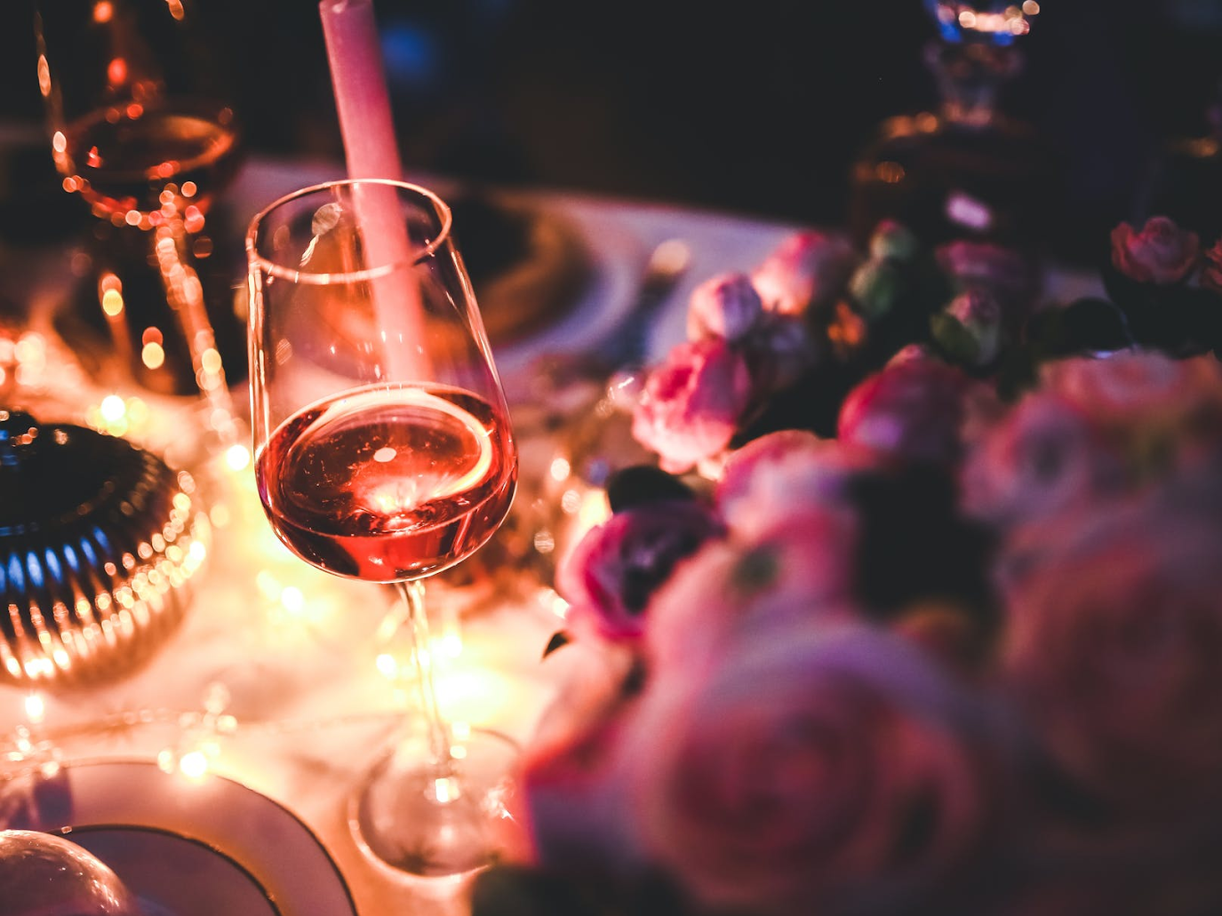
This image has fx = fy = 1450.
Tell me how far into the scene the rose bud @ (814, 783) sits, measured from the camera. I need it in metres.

0.254

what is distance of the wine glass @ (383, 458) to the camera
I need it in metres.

0.457

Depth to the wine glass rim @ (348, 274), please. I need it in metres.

0.433

